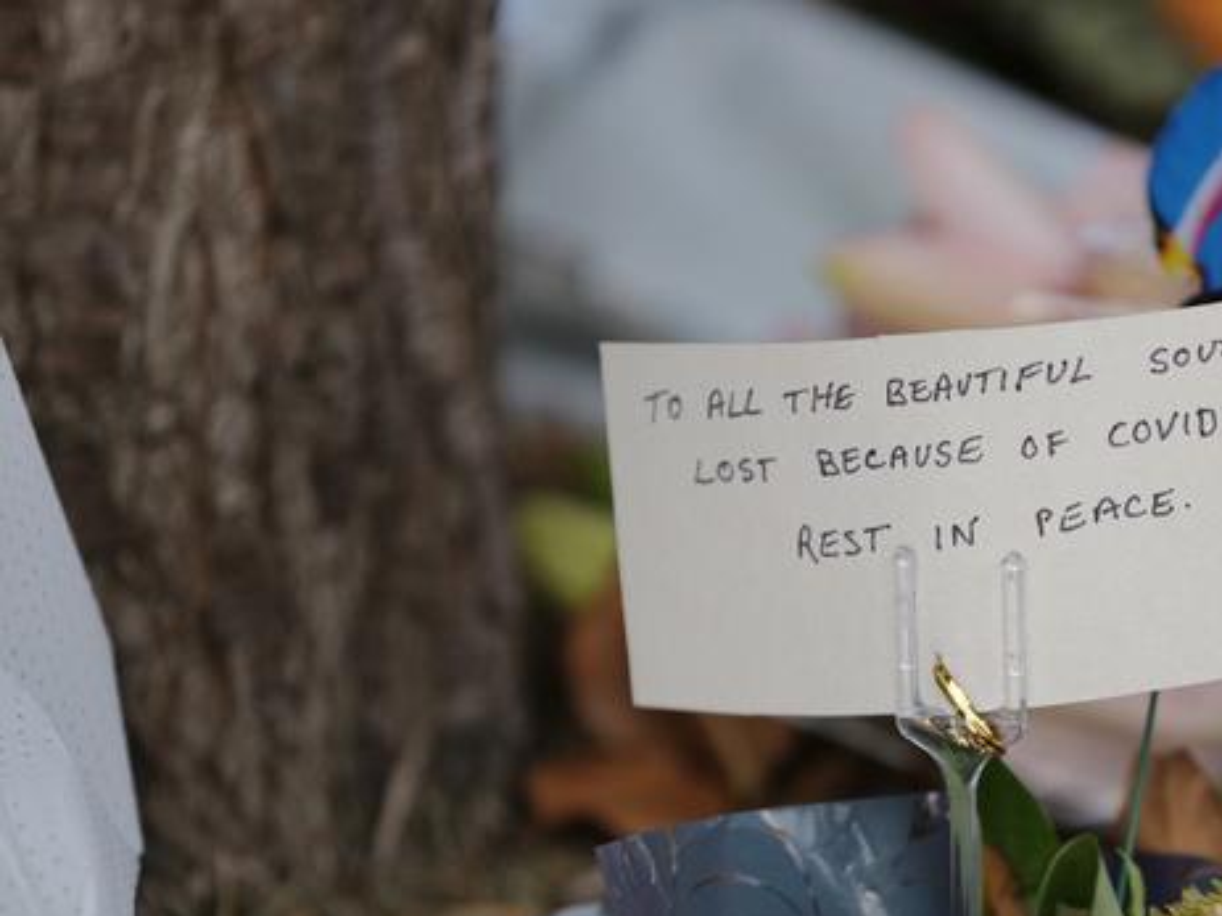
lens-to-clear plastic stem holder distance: 18.6 inches
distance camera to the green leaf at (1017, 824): 19.4 inches
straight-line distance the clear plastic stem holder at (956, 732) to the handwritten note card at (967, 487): 1.4 inches
